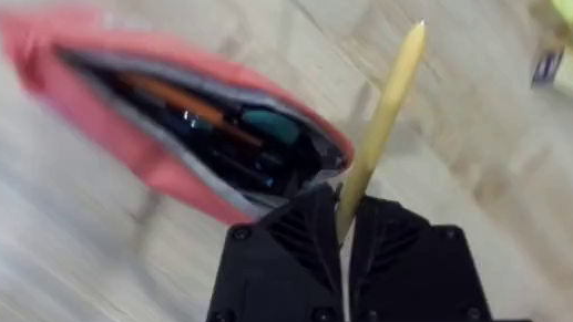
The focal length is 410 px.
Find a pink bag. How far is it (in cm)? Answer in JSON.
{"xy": [233, 163], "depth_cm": 29.4}
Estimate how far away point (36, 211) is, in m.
0.30
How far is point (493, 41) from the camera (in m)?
0.36
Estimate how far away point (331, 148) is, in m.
0.28
